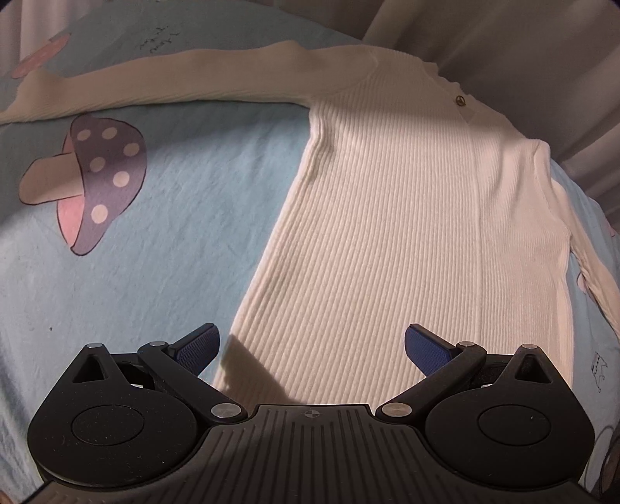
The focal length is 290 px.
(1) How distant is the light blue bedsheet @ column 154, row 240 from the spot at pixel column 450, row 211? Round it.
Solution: 24cm
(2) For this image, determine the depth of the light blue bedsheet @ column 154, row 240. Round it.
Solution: 17cm
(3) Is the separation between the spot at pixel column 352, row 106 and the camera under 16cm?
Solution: no
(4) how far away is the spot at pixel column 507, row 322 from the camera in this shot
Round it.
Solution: 21cm
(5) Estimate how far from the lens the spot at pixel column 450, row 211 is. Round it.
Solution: 24cm
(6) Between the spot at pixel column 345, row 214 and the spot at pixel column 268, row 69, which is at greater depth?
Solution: the spot at pixel column 268, row 69
